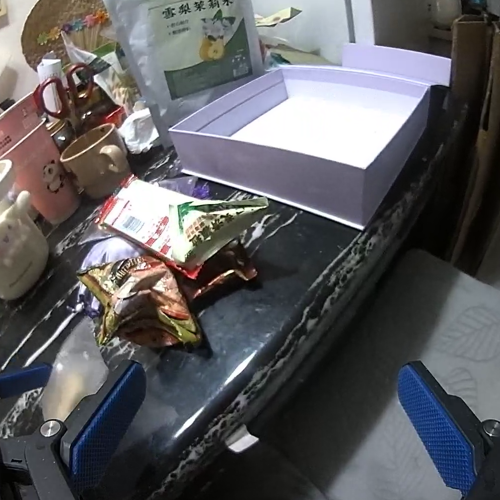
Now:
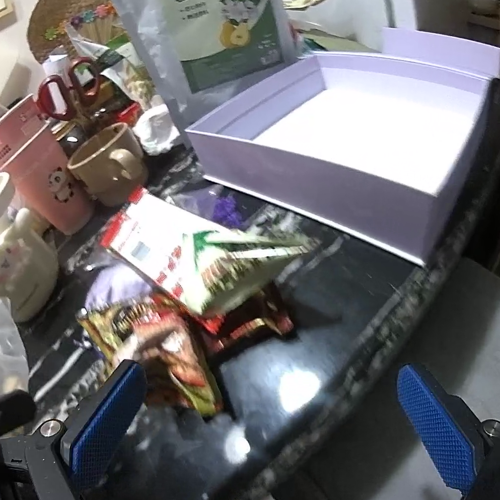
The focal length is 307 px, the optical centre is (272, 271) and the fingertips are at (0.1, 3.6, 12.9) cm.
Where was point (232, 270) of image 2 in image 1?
[210, 225]
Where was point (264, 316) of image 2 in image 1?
[234, 268]
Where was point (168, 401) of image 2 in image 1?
[154, 341]
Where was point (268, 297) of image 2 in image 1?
[237, 256]
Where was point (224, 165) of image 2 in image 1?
[200, 159]
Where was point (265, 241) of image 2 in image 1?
[236, 203]
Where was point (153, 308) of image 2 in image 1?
[146, 261]
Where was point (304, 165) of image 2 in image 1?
[267, 154]
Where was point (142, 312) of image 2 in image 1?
[137, 263]
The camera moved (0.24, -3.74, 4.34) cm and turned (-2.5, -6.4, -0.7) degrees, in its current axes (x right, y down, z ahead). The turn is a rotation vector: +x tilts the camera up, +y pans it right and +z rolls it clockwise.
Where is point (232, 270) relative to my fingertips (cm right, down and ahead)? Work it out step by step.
In image 1: (210, 225)
Lens distortion: small
With the camera's turn undone = (210, 225) rotated by (2.5, 6.4, 0.7) degrees = (245, 212)
Disparity in y = 212 - 270 = -58 px
Pixels from centre = 212 - 271 = -59 px
Depth = (focal length * move down - pixels from centre * move ahead) / disparity = (307 * (-3.74) - (-59) * 4.34) / (-58) = (-1148.18 - (-256.06)) / (-58) = -892.12 / (-58) = 15.4 cm
Right of the camera = (x - centre x) * depth / focal length = (232 - 272) * 15.4 / 307 = -2.0 cm
Down from the camera = (y - centre y) * depth / focal length = (270 - 271) * 15.4 / 307 = -0.1 cm
From the fingertips = (right, down, depth) - fingertips = (-2.0, -0.1, 15.4) - (0.1, 3.6, 12.9) = (-2.1, -3.7, 2.5) cm
Between the fingers? no
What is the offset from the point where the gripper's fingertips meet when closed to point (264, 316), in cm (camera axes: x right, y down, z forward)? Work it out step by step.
In image 1: (234, 268)
Lens distortion: small
With the camera's turn undone = (234, 268) rotated by (2.5, 6.4, 0.7) degrees = (269, 254)
Disparity in y = 254 - 316 = -62 px
Pixels from centre = 254 - 271 = -17 px
Depth = (focal length * move down - pixels from centre * move ahead) / disparity = (307 * (-3.74) - (-17) * 4.34) / (-62) = (-1148.18 - (-73.78)) / (-62) = -1074.4 / (-62) = 17.3 cm
Right of the camera = (x - centre x) * depth / focal length = (264 - 272) * 17.3 / 307 = -0.5 cm
Down from the camera = (y - centre y) * depth / focal length = (316 - 271) * 17.3 / 307 = 2.5 cm
From the fingertips = (right, down, depth) - fingertips = (-0.5, 2.5, 17.3) - (0.1, 3.6, 12.9) = (-0.6, -1.1, 4.4) cm
Between the fingers? no
